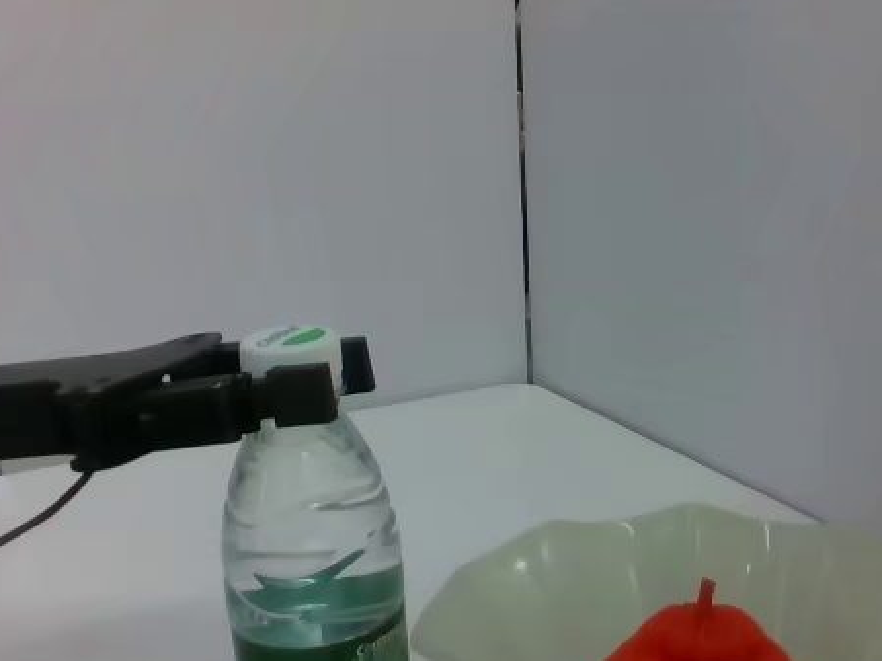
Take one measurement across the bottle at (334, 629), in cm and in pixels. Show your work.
True size ≈ 5.8 cm
Edges: (236, 638), (405, 623)
Size in the image = √((405 − 236)² + (638 − 623)²) = 170 px
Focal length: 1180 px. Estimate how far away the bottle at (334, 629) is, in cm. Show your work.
Distance = focal length × true size / size in the image = 1180 × 5.8 / 170 = 40.3 cm
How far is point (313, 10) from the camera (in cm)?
81.1
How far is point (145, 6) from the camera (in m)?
0.765
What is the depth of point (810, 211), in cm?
63.6
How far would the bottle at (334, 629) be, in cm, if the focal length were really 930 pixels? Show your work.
Distance = focal length × true size / size in the image = 930 × 5.8 / 170 = 31.7 cm
